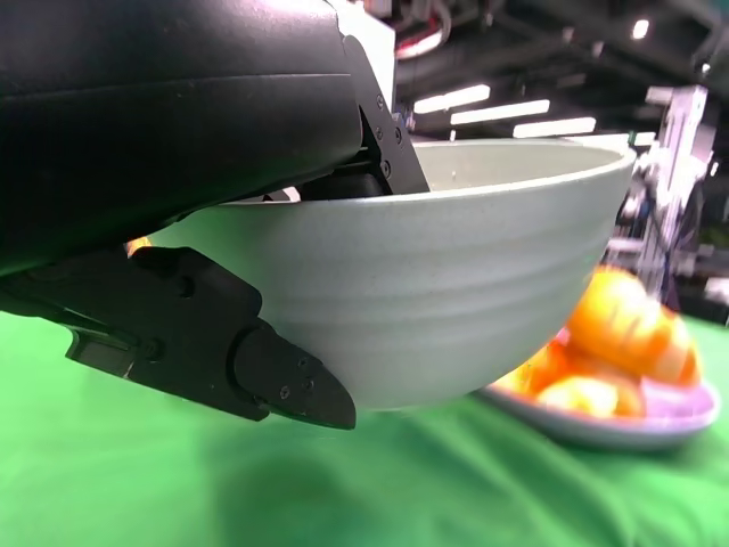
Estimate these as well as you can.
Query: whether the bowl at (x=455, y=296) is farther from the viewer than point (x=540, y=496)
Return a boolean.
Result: False
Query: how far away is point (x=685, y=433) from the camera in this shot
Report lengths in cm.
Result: 26.0
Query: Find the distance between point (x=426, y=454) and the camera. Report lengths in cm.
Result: 24.4
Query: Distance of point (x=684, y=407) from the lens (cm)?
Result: 28.2
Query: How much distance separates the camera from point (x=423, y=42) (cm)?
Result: 467.6
